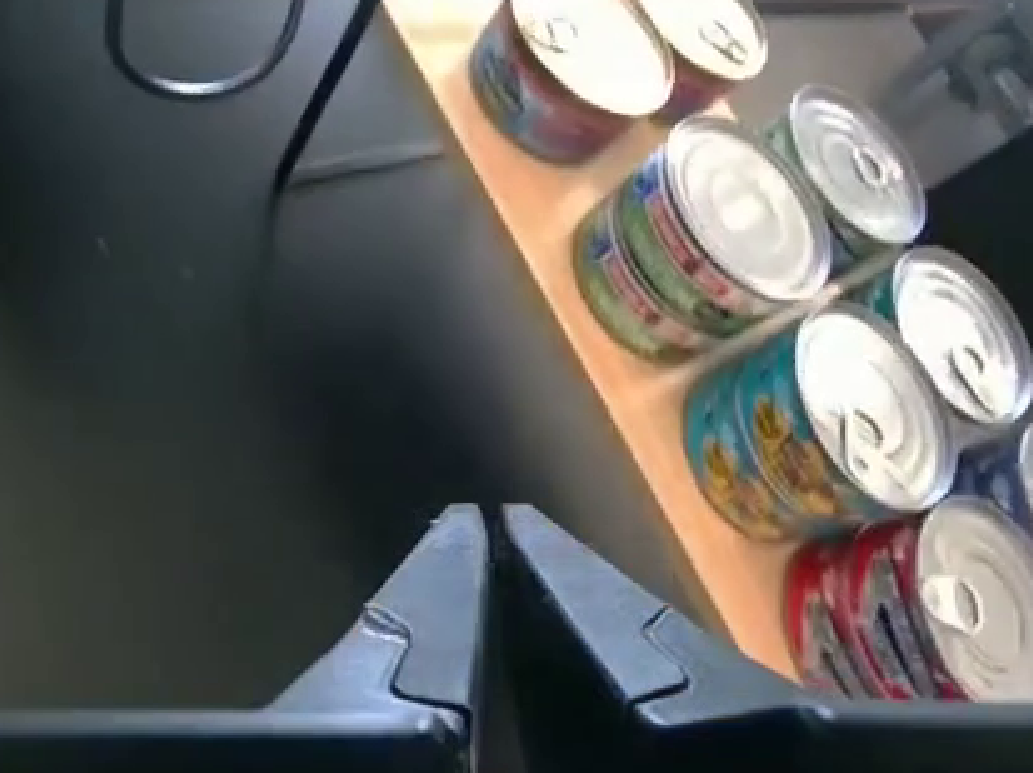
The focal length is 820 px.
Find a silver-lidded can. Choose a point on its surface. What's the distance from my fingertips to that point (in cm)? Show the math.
Where the fingertips would meet: at (509, 551), depth ≈ 10.9 cm
Silver-lidded can: at (951, 313), depth ≈ 36.3 cm
Forward = object depth − fingertip depth = 36.3 − 10.9 = 25.4 cm
Right of the fingertips ≈ 22.4 cm
Down from the fingertips ≈ -6.3 cm
Straight-line distance = √(forward² + right² + down²) = √(25.4² + 22.4² + (-6.3)²) = 34.4 cm
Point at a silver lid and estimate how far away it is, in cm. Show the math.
Location: (879, 424)
Edge pixels: (823, 309), (923, 508)
Apparent span = √((923 − 823)² + (508 − 309)²) = 223 px
Actual span ≈ 8.3 cm
Distance from the camera = focal length × actual span / apparent span = 820 × 8.3 / 223 = 30.5 cm
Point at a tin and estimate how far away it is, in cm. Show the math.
Location: (829, 136)
Edge pixels: (806, 86), (889, 246)
Apparent span = √((889 − 806)² + (246 − 86)²) = 180 px
Actual span ≈ 8.6 cm
Distance from the camera = focal length × actual span / apparent span = 820 × 8.6 / 180 = 39.2 cm
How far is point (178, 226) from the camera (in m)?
0.445
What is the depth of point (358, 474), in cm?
43.8
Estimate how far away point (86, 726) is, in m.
0.034
